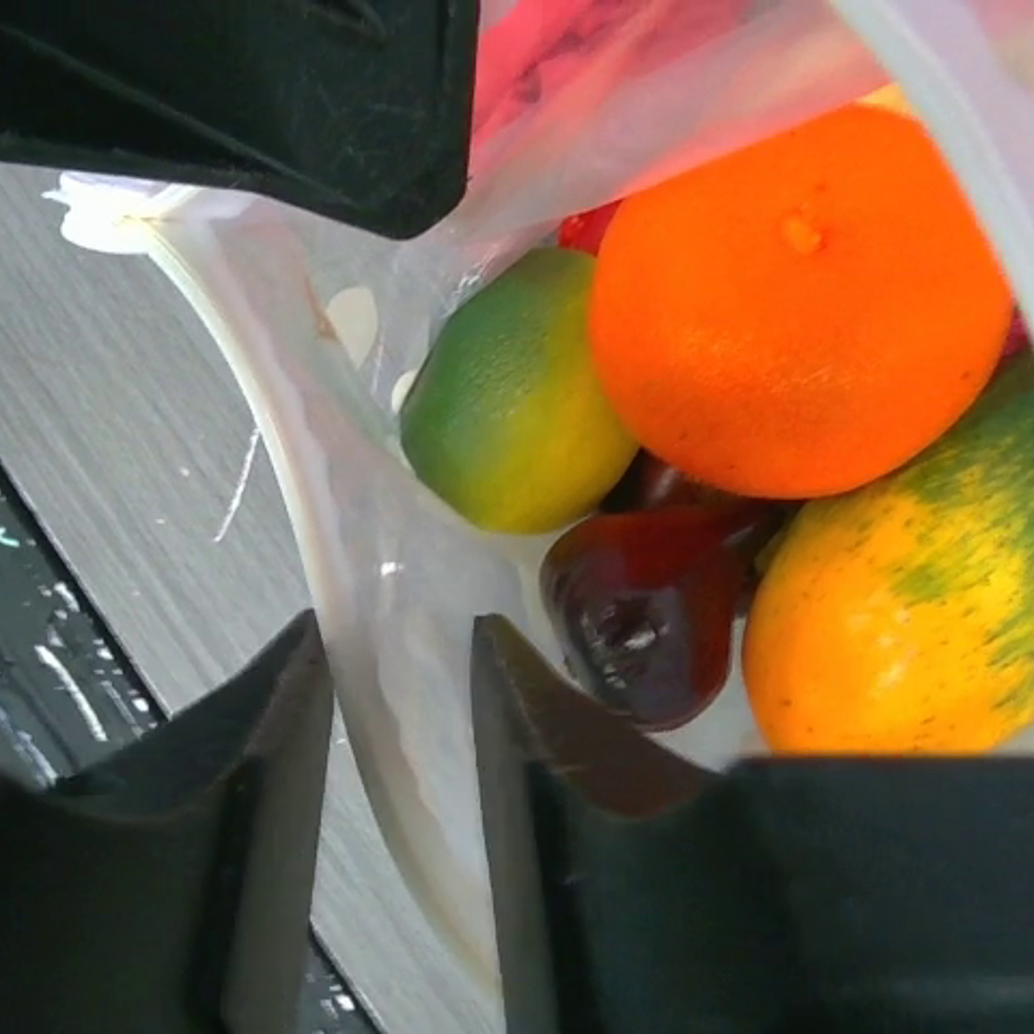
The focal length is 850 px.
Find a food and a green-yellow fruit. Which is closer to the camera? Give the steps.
Food: pixel (780, 354), depth ≈ 14.9 cm
Green-yellow fruit: pixel (513, 431), depth ≈ 19.9 cm
Compare the depths: 14.9 < 19.9
Closer: food
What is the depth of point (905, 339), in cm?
14.6
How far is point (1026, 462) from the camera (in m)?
0.160
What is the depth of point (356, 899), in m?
0.341
